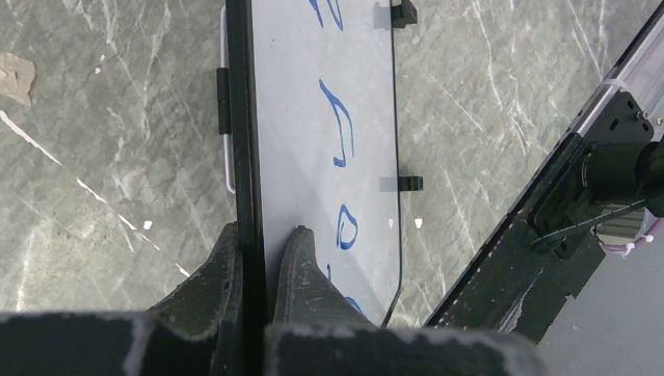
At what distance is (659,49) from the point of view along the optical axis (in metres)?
0.564

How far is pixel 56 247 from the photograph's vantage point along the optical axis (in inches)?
12.14

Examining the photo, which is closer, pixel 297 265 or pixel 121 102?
pixel 297 265

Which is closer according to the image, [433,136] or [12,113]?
[12,113]

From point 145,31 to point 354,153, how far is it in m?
0.210

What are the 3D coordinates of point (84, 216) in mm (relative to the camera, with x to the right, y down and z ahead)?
(-183, 21, 316)

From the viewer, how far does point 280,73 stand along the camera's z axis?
0.133 m

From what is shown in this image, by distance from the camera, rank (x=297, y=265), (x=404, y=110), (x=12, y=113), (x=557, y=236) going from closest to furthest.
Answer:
1. (x=297, y=265)
2. (x=12, y=113)
3. (x=404, y=110)
4. (x=557, y=236)

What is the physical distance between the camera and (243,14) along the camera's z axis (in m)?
0.111

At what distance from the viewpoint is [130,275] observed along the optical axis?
33.0 centimetres

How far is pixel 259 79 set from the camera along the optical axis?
118 millimetres

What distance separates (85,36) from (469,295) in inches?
16.14

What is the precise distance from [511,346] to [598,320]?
585 mm

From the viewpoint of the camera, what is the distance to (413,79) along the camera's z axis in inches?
16.84

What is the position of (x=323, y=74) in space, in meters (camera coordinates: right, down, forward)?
(-0.004, -0.045, 0.178)

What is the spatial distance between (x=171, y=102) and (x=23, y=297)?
0.585ft

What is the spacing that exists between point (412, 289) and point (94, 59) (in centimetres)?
33.6

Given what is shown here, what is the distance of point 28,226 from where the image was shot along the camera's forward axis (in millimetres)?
300

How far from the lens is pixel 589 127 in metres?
0.515

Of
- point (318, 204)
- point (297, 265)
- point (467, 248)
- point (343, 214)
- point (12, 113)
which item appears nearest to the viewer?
point (297, 265)

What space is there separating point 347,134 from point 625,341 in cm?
51.4

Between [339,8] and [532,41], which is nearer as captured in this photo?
[339,8]

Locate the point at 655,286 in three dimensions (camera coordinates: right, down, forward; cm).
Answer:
(38.5, 11.7, 57.0)
